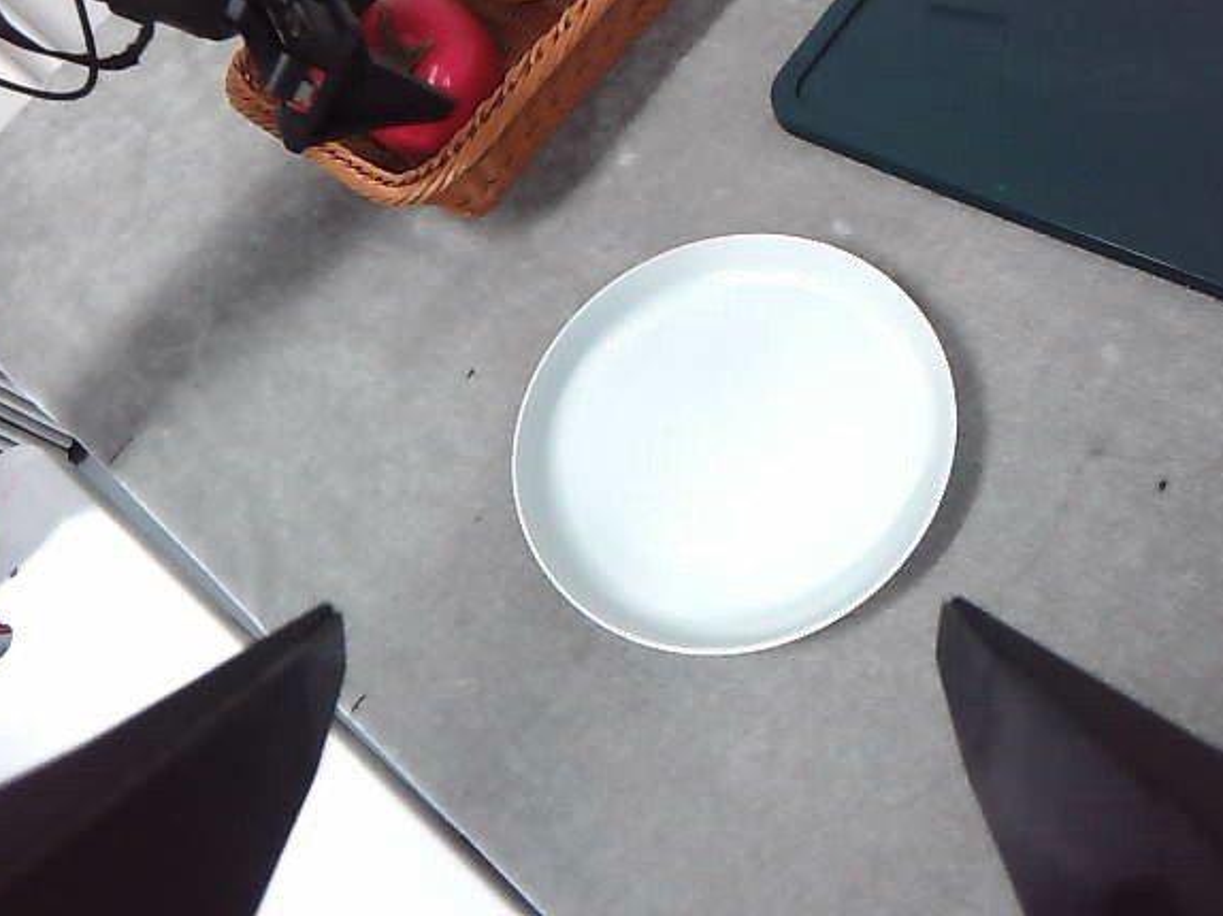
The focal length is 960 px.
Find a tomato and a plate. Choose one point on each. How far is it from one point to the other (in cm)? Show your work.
Tomato: pixel (422, 30), depth ≈ 48.0 cm
Plate: pixel (736, 431), depth ≈ 40.5 cm
Gap in the image plane ≈ 24.7 cm
Depth gap = 48.0 - 40.5 = 7.5 cm
Total distance = √(gap in the image plane² + depth gap²) = √(24.7² + 7.5²) = 25.8 cm
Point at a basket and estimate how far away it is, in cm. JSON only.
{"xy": [561, 41], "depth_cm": 45.6}
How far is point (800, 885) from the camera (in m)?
0.328
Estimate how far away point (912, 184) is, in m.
0.432
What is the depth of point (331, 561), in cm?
44.9
